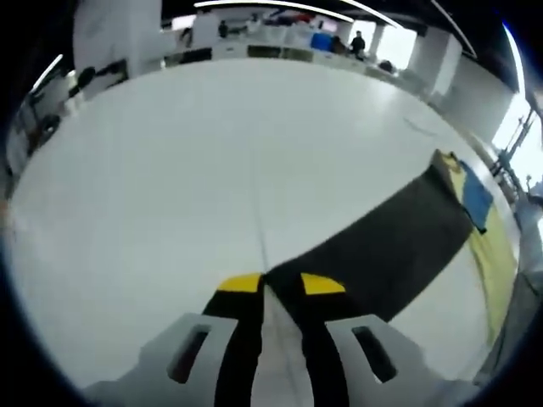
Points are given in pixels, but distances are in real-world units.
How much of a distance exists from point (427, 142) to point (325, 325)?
0.482m

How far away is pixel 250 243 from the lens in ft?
0.426

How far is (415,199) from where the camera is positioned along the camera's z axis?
180mm

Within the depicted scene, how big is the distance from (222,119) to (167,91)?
24.3cm

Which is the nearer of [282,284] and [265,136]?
[282,284]

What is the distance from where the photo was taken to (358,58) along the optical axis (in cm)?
179.4

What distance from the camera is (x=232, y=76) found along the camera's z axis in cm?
38.2

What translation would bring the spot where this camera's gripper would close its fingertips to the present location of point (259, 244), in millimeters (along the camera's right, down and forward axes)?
(-12, -17, 6)

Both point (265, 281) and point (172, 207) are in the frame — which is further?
point (172, 207)

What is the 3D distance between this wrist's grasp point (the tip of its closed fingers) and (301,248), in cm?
2.5

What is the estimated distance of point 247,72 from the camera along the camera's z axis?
41.6cm

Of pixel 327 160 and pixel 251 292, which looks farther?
pixel 327 160

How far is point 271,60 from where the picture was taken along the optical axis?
58.7 cm

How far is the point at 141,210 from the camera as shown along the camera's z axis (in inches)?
5.17

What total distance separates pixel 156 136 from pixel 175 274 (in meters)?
0.194

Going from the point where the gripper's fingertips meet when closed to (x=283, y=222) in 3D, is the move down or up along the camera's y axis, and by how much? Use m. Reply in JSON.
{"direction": "up", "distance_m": 0.031}

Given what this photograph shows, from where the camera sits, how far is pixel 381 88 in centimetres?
59.6

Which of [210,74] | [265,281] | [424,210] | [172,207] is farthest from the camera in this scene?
[210,74]

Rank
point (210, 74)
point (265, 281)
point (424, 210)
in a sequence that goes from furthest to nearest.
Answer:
point (210, 74)
point (424, 210)
point (265, 281)

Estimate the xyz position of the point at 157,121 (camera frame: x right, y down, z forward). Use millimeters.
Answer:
(-197, -125, 224)

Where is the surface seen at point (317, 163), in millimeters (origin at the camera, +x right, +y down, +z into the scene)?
(43, -40, 194)

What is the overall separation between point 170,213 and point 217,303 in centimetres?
9.8

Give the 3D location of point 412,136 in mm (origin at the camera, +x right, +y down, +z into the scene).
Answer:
(307, -142, 312)

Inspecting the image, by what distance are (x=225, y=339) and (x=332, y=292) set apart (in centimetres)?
5.9

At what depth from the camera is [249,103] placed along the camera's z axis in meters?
0.275

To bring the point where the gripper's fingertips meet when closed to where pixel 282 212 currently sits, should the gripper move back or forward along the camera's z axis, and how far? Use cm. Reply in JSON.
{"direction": "forward", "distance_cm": 2.6}
